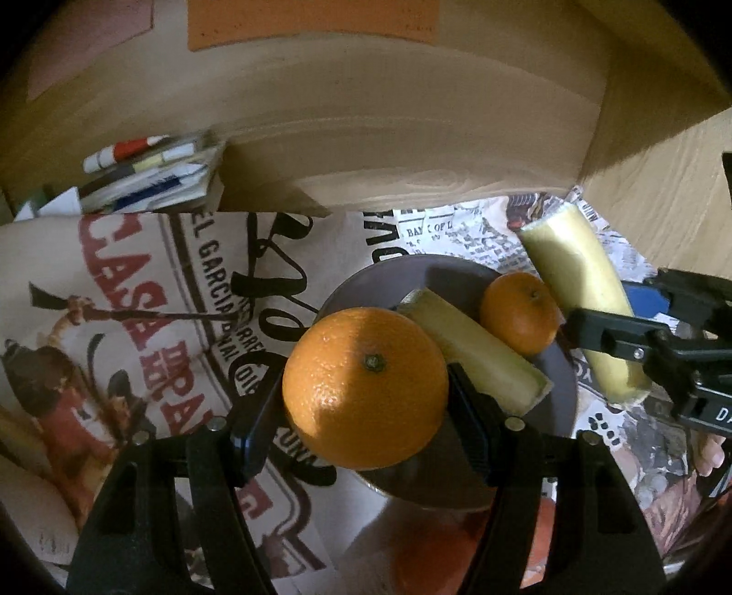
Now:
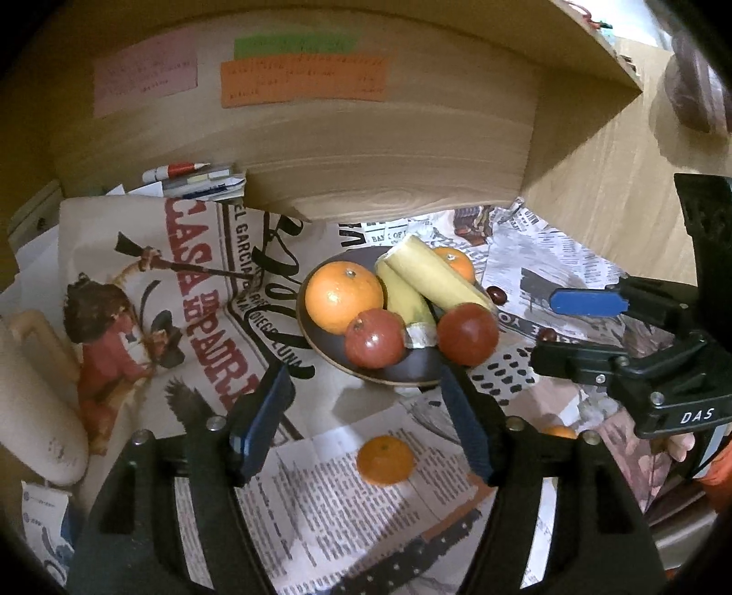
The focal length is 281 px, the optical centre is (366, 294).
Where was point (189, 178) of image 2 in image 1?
[137, 164]
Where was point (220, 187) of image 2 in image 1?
[168, 182]
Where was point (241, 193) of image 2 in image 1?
[201, 191]
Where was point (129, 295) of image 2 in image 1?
[70, 354]
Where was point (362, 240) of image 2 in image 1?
[394, 235]
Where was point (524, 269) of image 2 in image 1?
hidden
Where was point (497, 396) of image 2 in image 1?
hidden
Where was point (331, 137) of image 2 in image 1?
[355, 89]
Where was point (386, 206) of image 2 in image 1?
[427, 188]
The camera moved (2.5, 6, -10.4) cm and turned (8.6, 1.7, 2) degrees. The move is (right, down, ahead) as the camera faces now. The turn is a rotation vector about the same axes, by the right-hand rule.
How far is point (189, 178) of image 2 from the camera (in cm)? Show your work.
Match in image 1: (137, 164)
Lens distortion: too large to triangulate
Depth ≈ 24.2 cm
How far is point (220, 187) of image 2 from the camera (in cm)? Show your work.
Match in image 1: (168, 182)
Lens distortion: too large to triangulate
Depth ≈ 22.2 cm
